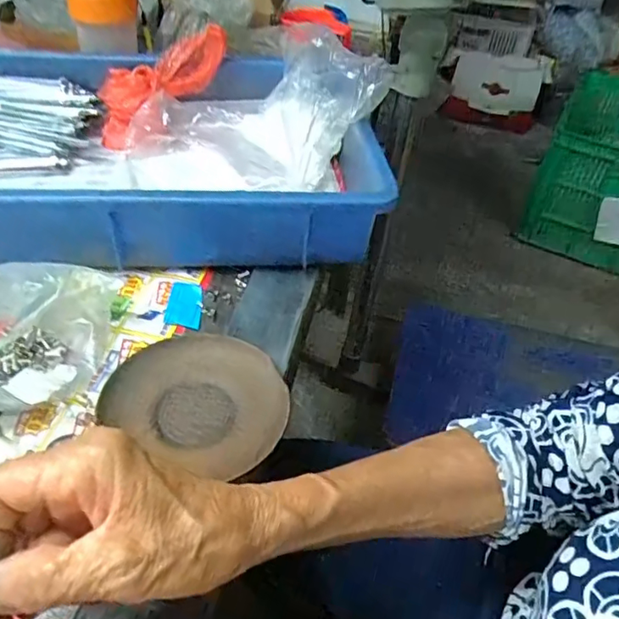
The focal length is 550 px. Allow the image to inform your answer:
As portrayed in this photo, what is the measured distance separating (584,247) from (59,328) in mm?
1696

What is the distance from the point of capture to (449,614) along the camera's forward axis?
0.374m

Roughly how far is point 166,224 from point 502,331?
1.029 metres

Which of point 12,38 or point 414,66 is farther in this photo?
point 414,66

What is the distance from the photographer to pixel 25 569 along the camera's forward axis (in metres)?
0.191

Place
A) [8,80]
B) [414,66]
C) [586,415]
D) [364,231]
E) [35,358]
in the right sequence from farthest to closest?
1. [414,66]
2. [8,80]
3. [364,231]
4. [35,358]
5. [586,415]

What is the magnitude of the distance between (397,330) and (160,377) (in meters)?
0.969

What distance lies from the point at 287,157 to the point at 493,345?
843mm

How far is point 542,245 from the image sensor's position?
1.793 meters

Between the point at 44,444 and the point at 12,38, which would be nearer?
the point at 44,444

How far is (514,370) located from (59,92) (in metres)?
1.023

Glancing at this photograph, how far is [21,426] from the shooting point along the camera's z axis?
1.131 ft

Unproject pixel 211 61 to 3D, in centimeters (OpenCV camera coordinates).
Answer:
(-10.7, -27.0, 59.7)

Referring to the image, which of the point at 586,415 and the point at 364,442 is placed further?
the point at 364,442

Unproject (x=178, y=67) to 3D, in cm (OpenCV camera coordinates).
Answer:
(-14.5, -26.7, 60.7)

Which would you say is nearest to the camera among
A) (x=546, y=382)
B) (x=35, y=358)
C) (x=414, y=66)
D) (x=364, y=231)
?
(x=35, y=358)

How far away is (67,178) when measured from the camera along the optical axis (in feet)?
1.817

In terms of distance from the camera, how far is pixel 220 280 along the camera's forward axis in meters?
0.459

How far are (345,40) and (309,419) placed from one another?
74.8cm

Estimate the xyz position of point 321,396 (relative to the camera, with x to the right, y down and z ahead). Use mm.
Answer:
(28, 197, 1246)

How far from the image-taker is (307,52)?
0.524 metres

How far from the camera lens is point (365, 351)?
1.256 meters

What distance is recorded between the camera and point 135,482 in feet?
0.669
